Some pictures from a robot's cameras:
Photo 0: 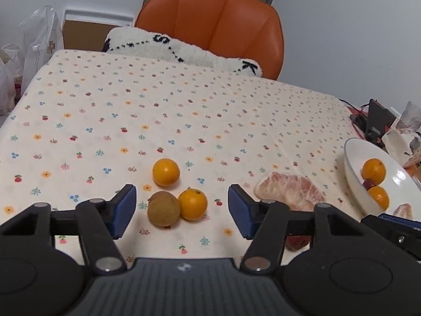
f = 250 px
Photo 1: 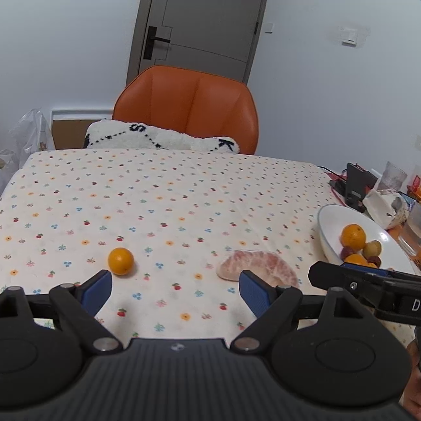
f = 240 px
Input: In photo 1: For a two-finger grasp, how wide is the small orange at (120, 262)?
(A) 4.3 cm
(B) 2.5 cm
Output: B
